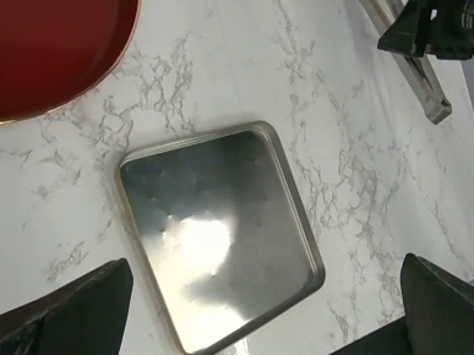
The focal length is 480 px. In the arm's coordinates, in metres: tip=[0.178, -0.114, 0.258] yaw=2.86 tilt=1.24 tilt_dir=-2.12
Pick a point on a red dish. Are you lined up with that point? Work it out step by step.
Red dish: at (4, 12)
Where the gripper would land, going straight down: (49, 305)
Error right in the picture ≈ -0.059 m
Error up in the picture ≈ 0.213 m
Picture right, in the arm's axes = (cos(yaw), sin(yaw)) = (cos(2.86), sin(2.86)) = (-0.961, 0.278)
Picture up, in the arm's axes = (-sin(yaw), cos(yaw)) = (-0.278, -0.961)
Move = error right × picture right + error up × picture up = -0.059 × (-0.961, 0.278) + 0.213 × (-0.278, -0.961) = (-0.003, -0.221) m
Goal = tip + move = (0.178, -0.114) + (-0.003, -0.221) = (0.175, -0.335) m
Distance to move = √((-0.003)² + (-0.221)²) = 0.221 m
Lined up (within 0.02 m)? 0.221 ≥ 0.02, so no
